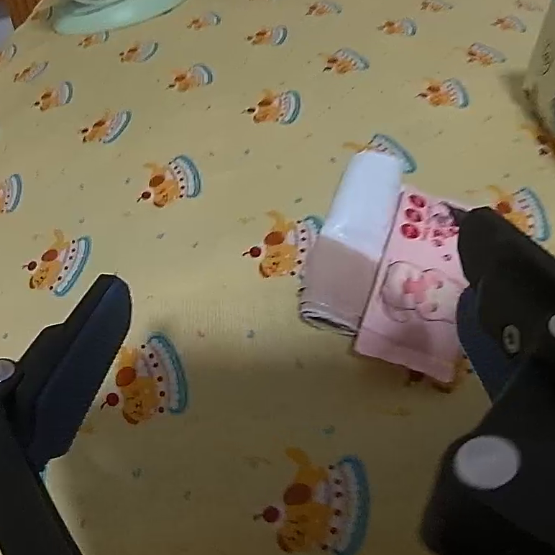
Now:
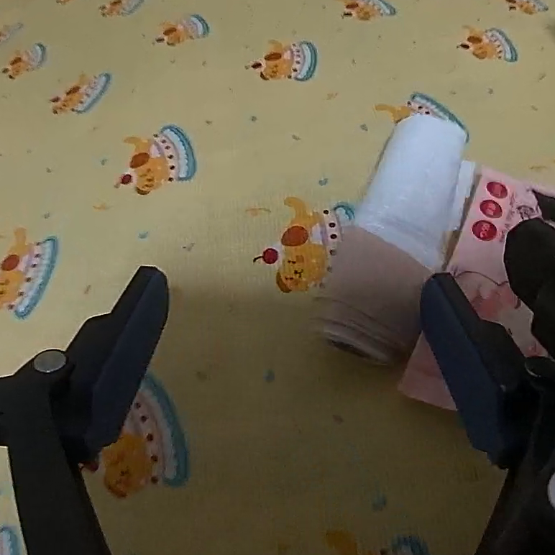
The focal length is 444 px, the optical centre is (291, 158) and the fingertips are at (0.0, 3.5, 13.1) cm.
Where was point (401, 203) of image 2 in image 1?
[355, 216]
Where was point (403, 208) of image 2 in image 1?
[356, 219]
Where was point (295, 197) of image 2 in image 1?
[275, 210]
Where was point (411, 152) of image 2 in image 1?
[360, 179]
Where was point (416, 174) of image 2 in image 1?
[365, 195]
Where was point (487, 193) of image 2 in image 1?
[409, 204]
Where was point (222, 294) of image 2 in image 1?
[218, 278]
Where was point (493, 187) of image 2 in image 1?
[414, 200]
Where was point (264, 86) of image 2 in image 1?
[256, 127]
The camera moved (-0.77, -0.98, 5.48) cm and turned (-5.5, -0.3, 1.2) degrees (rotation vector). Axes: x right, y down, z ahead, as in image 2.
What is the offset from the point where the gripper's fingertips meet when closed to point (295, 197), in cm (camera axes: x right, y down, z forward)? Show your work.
Same point in image 1: (275, 210)
Lens distortion: small
With the camera's turn undone = (275, 210) rotated by (5.5, 0.3, -1.2) degrees = (278, 167)
Disparity in y = 167 - 197 = -30 px
Pixels from centre = 167 - 158 = 9 px
Depth = (focal length × move down - pixels from centre × move ahead) / disparity = (444 × (-0.98) - 9 × 5.48) / (-30) = (-435.12 - 49.32) / (-30) = -484.44 / (-30) = 16.1 cm
Right of the camera = (x - centre x) × depth / focal length = (295 - 291) × 16.1 / 444 = 0.1 cm
Down from the camera = (y - centre y) × depth / focal length = (197 - 158) × 16.1 / 444 = 1.4 cm
From the fingertips = (right, down, depth) - fingertips = (0.1, 1.4, 16.1) - (0.0, 3.5, 13.1) = (0.1, -2.1, 3.0) cm
Would the fingertips close on that exact spot? no
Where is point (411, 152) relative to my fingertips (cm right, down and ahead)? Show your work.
Same point in image 1: (360, 179)
Lens distortion: small
With the camera's turn undone = (360, 179) rotated by (5.5, 0.3, -1.2) degrees = (362, 135)
Disparity in x = 362 - 411 = -49 px
Pixels from centre = 362 - 291 = 71 px
Depth = (focal length × move right - pixels from centre × move ahead) / disparity = (444 × (-0.77) - 71 × 5.48) / (-49) = (-341.88 - 389.08) / (-49) = -730.96 / (-49) = 14.9 cm
Right of the camera = (x - centre x) × depth / focal length = (411 - 291) × 14.9 / 444 = 4.0 cm
Down from the camera = (y - centre y) × depth / focal length = (152 - 158) × 14.9 / 444 = -0.2 cm
From the fingertips = (right, down, depth) - fingertips = (4.0, -0.2, 14.9) - (0.0, 3.5, 13.1) = (4.0, -3.7, 1.8) cm
Would the fingertips close on that exact spot? no
